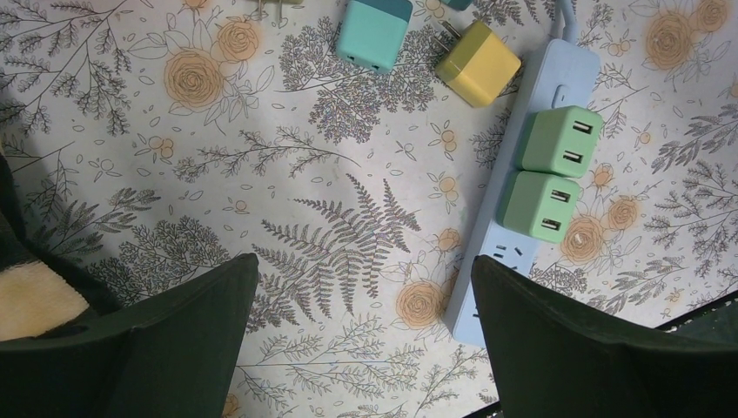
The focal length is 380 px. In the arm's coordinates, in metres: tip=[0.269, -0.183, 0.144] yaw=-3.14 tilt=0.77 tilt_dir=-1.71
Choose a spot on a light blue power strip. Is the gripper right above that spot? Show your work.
Light blue power strip: pixel (562, 65)
Going straight down, the gripper lands at: (342, 216)
Offset right in the picture ≈ 0.151 m
Offset up in the picture ≈ 0.109 m
Picture right, in the arm's axes = (cos(yaw), sin(yaw)) = (cos(-3.14), sin(-3.14)) = (-1.000, -0.002)
Picture up, in the arm's axes = (-sin(yaw), cos(yaw)) = (0.002, -1.000)
Move = offset right · picture right + offset up · picture up = 0.151 · (-1.000, -0.002) + 0.109 · (0.002, -1.000) = (-0.151, -0.109) m
New position = tip + move = (0.269, -0.183) + (-0.151, -0.109) = (0.118, -0.292) m
Length of the move = √((-0.151)² + (-0.109)²) = 0.186 m
Lined up (within 0.02 m)? 0.186 ≥ 0.02, so no
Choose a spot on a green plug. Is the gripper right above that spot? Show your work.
Green plug: pixel (539, 198)
Going straight down, the gripper lands at: (342, 216)
Offset right in the picture ≈ 0.113 m
Offset up in the picture ≈ 0.019 m
Picture right, in the arm's axes = (cos(yaw), sin(yaw)) = (cos(-3.14), sin(-3.14)) = (-1.000, -0.002)
Picture up, in the arm's axes = (-sin(yaw), cos(yaw)) = (0.002, -1.000)
Move = offset right · picture right + offset up · picture up = 0.113 · (-1.000, -0.002) + 0.019 · (0.002, -1.000) = (-0.113, -0.019) m
New position = tip + move = (0.269, -0.183) + (-0.113, -0.019) = (0.156, -0.202) m
Length of the move = √((-0.113)² + (-0.019)²) = 0.115 m
Lined up (within 0.02 m)? 0.115 ≥ 0.02, so no
